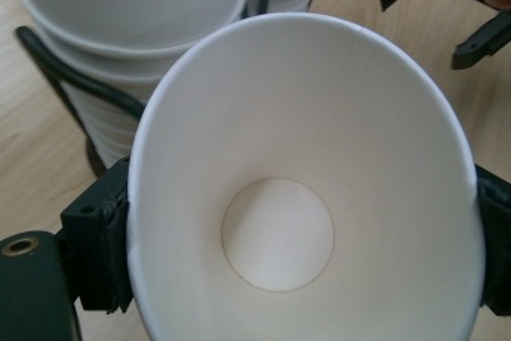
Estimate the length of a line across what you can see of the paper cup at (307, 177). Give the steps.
Real size: about 8.1 cm
Opposite edges: (129, 177), (474, 177)
Size in the image = 474 - 129 = 345 px
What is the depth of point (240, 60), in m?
0.091
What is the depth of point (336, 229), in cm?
14.8
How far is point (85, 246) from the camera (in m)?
0.064
